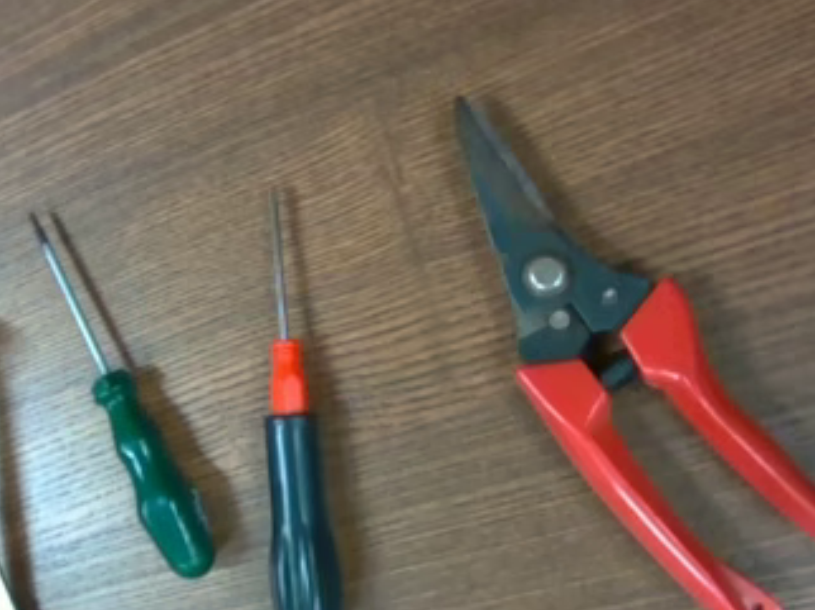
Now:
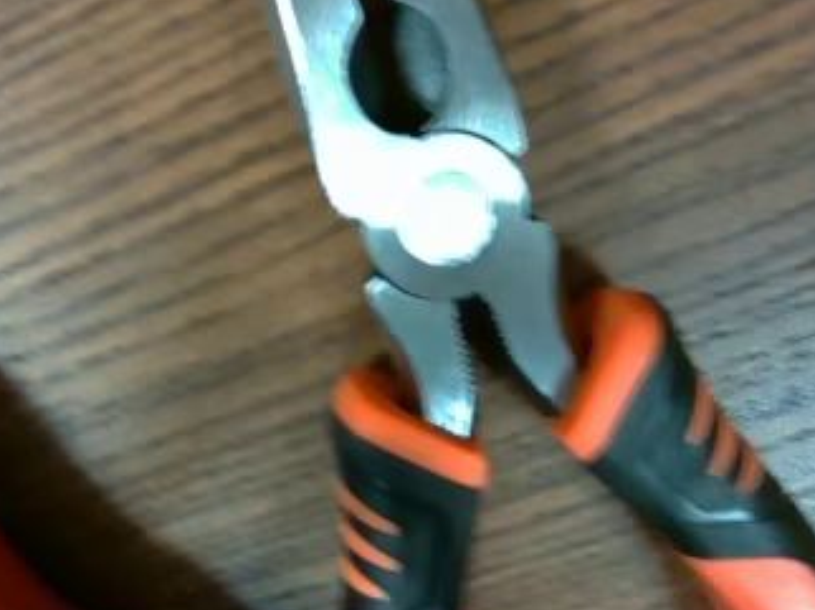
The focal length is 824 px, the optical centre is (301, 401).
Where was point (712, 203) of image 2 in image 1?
out of view
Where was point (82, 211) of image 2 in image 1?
[772, 223]
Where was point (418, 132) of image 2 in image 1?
out of view
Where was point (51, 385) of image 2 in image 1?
[741, 297]
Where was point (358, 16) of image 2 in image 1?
out of view
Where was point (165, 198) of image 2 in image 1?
[811, 219]
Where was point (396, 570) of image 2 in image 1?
out of view
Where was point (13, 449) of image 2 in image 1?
[715, 326]
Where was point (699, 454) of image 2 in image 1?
out of view
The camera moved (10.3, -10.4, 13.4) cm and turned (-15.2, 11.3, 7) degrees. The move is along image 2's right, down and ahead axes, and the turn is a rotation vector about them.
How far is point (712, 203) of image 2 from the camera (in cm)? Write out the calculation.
Same point in image 1: out of view, so can't triangulate
Depth by eye ≈ 9.2 cm
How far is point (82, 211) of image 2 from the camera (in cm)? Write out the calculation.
Same point in image 1: (772, 223)
Lens distortion: small
Without the rotation = (772, 223) rotated by (15.2, -11.3, -7) degrees = (574, -47)
Parallax in x = 574 − 82 = 492 px
Pixels from centre = 574 − 301 = 273 px
Depth = (focal length × move right − pixels from centre × move ahead) / parallax = (824 × 10.3 − 273 × 13.4) / 492 = (8487.2 − 3658.2) / 492 = 4829 / 492 = 9.8 cm
